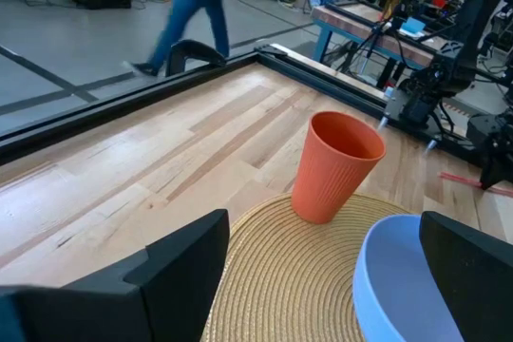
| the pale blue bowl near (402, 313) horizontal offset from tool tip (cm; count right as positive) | 8.8 |
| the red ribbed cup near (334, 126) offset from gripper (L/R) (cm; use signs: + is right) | 2.6 |
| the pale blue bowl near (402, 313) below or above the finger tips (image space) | below |
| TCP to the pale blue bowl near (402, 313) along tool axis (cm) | 13.9 |
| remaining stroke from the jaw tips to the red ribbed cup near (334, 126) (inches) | 9.9 |
